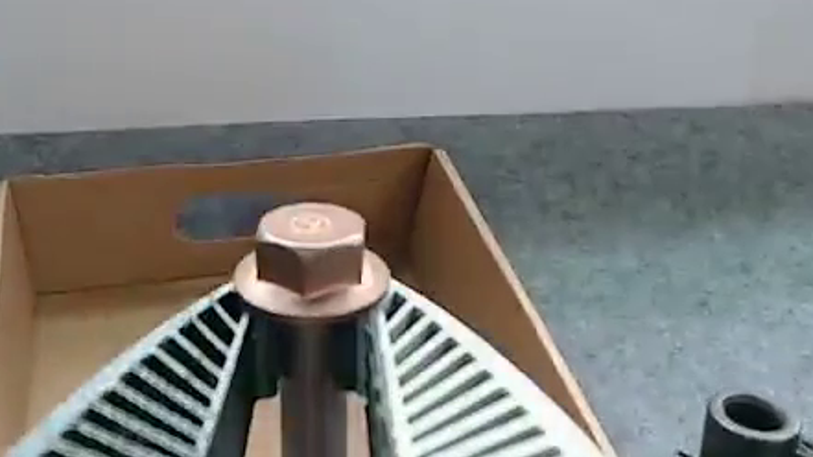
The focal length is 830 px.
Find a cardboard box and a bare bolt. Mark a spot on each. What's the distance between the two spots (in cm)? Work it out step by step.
Cardboard box: pixel (93, 262), depth ≈ 34.2 cm
Bare bolt: pixel (308, 249), depth ≈ 10.9 cm
Offset in the image plane ≈ 9.6 cm
Depth offset = 34.2 − 10.9 = 23.3 cm
Straight-line distance = √(offset in the image plane² + depth offset²) = √(9.6² + 23.3²) = 25.2 cm
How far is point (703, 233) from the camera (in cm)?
45.1
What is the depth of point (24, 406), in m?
0.292
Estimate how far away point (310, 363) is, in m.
0.112
